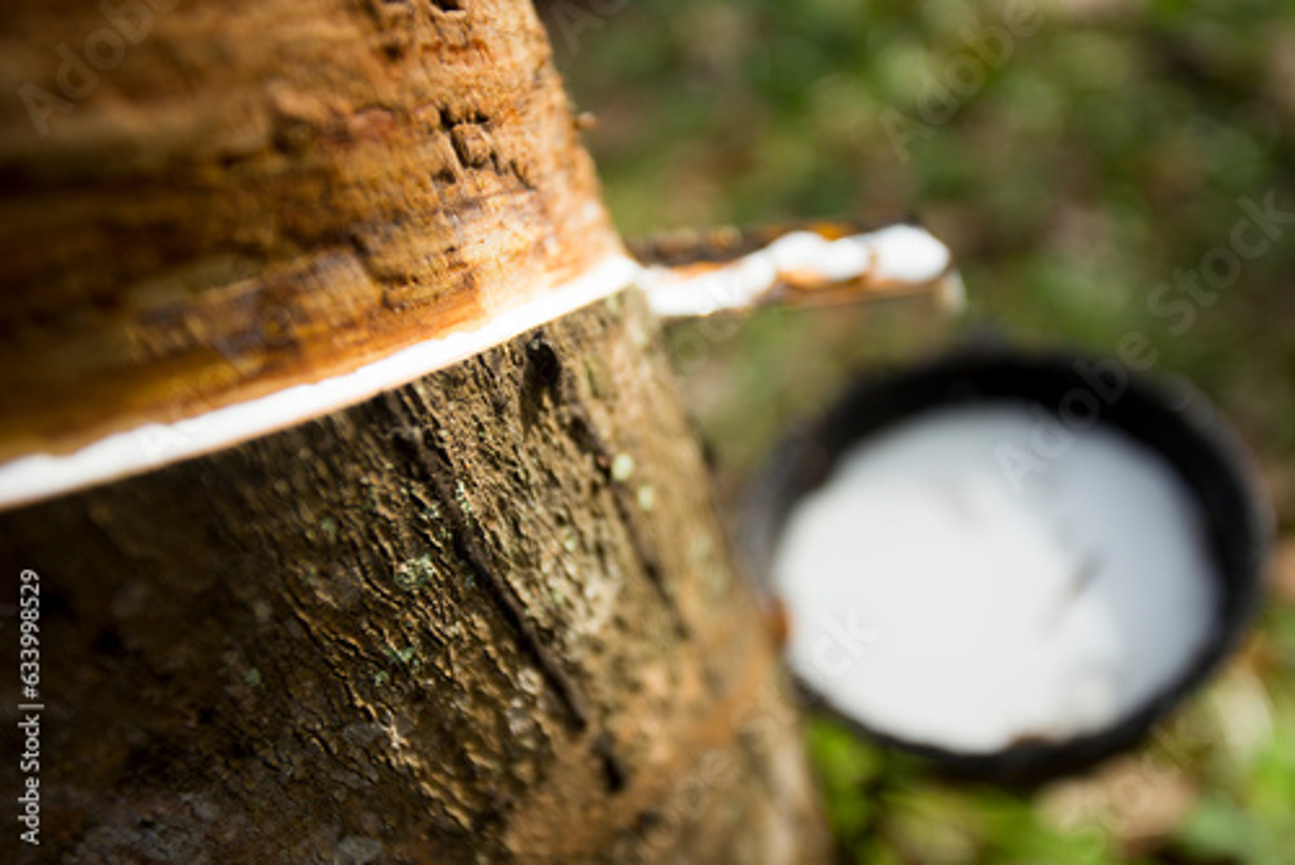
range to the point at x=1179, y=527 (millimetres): 291
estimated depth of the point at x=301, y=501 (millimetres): 137
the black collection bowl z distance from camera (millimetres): 310
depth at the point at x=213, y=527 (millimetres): 134
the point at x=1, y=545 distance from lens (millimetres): 127
